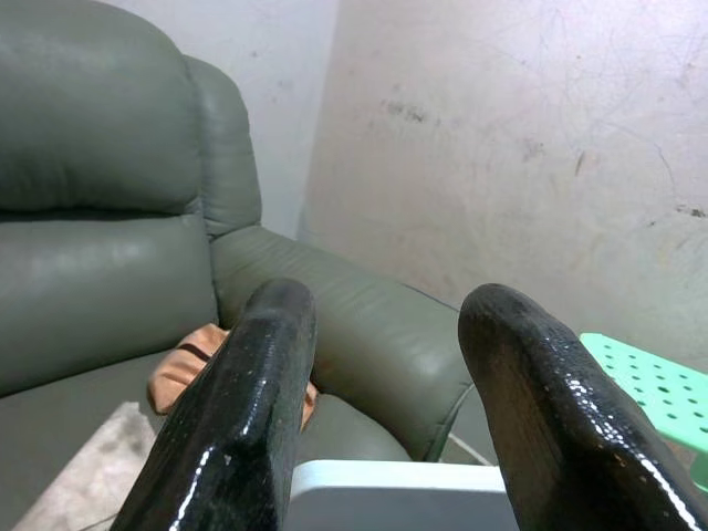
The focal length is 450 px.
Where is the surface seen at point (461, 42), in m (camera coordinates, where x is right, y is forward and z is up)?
(0.238, 1.023, 0.514)

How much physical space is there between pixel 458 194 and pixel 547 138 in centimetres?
23.1

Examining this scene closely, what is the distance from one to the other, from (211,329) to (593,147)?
31.85 inches

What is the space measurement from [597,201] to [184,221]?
81.3cm

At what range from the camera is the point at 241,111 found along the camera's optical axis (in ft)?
3.21

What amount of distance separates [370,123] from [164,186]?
0.62m

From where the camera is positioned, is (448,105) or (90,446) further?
(448,105)

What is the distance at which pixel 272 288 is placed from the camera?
89 millimetres

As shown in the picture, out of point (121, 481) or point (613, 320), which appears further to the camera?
point (613, 320)

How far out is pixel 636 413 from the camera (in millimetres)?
59

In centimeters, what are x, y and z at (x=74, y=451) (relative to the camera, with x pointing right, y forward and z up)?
(-34.8, 54.7, -22.8)

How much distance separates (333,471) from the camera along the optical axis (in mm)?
341

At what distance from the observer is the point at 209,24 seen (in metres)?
1.02

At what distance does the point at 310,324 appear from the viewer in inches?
3.58

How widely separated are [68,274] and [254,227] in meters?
0.37

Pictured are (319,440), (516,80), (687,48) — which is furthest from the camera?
(516,80)

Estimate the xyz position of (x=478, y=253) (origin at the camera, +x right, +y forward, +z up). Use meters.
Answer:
(0.285, 1.063, 0.029)

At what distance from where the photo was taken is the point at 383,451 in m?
0.63

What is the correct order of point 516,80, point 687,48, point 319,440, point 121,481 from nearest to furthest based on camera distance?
1. point 121,481
2. point 319,440
3. point 687,48
4. point 516,80

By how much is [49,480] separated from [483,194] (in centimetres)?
92.8

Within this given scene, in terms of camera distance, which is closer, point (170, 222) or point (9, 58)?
point (9, 58)

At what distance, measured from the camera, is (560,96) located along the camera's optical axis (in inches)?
35.74

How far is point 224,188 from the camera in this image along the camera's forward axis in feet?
2.99
